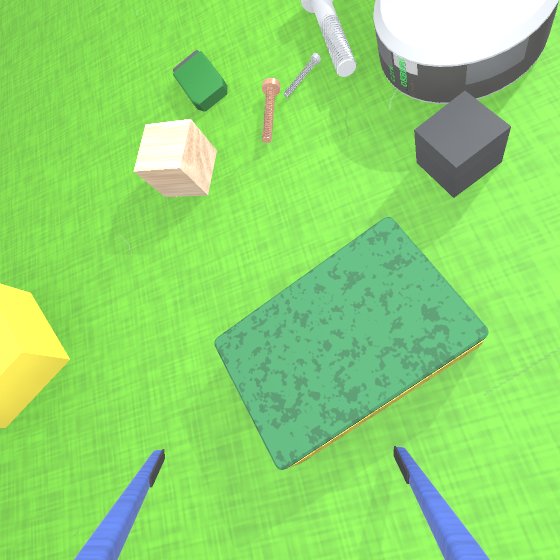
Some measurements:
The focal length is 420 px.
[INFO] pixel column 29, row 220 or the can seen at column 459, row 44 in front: can seen at column 459, row 44
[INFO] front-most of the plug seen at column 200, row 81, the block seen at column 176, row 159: block
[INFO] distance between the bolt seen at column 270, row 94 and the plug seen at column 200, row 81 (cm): 5
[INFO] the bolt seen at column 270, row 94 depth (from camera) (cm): 25
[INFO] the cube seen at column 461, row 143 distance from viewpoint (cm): 18
